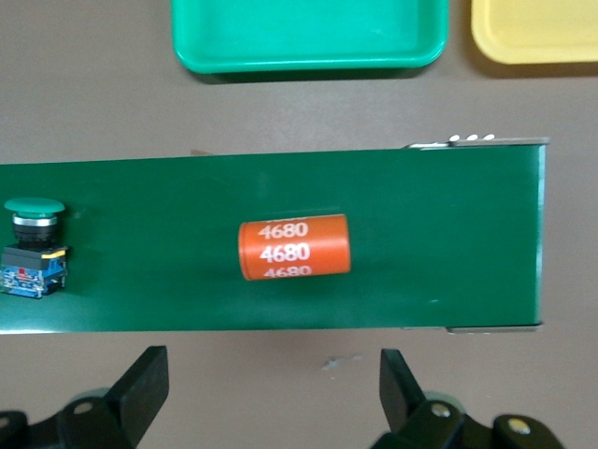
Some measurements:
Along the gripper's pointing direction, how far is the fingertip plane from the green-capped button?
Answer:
13.8cm
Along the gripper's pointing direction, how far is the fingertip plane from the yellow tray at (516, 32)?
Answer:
20.4cm
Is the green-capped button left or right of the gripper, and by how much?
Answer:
left by 21.0cm
